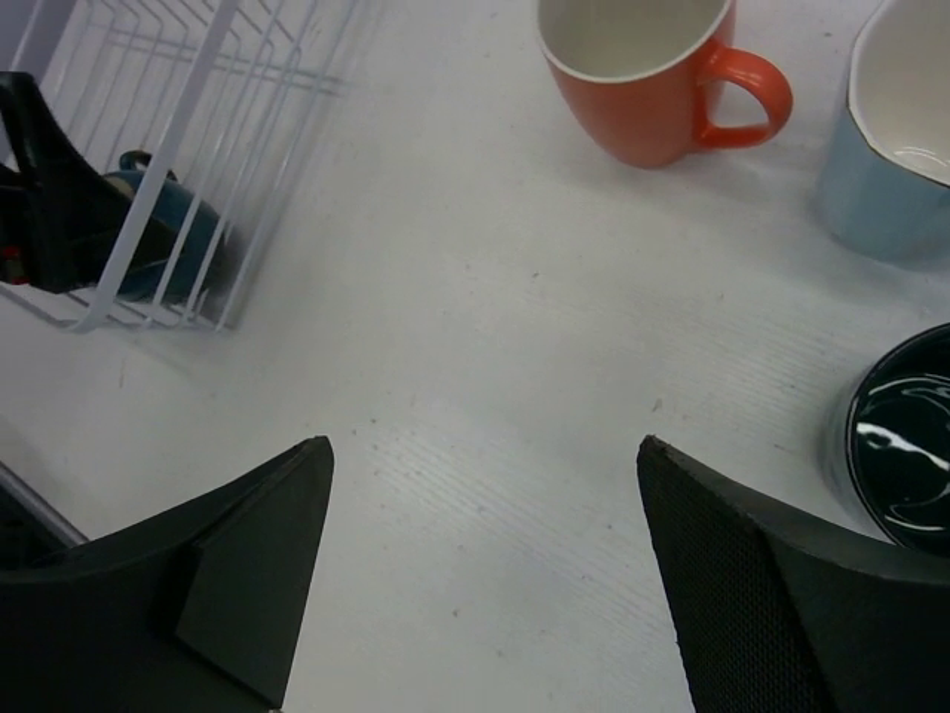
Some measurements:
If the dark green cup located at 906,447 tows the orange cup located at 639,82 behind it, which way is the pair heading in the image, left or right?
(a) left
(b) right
b
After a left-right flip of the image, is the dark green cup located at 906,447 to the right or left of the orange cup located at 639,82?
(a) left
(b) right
a
